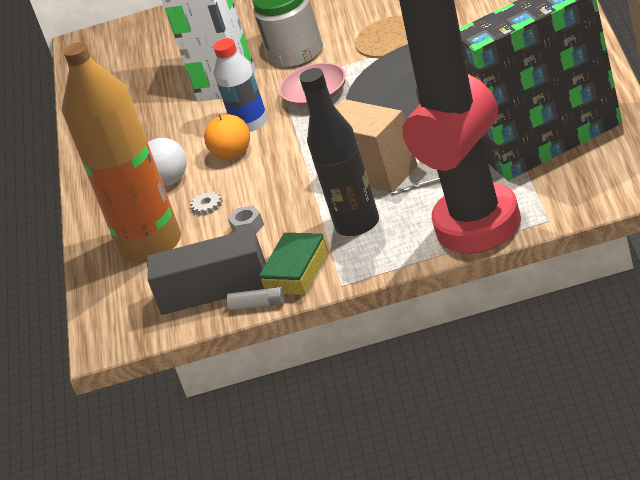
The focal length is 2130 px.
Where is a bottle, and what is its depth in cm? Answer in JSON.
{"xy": [337, 160], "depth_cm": 266.3}
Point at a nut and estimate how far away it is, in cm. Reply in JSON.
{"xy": [245, 219], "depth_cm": 281.6}
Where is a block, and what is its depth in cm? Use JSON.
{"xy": [205, 271], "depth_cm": 267.0}
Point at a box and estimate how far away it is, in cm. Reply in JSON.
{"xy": [542, 80], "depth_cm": 268.7}
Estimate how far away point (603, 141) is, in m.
2.756
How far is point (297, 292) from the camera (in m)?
2.661
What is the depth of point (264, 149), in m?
2.947
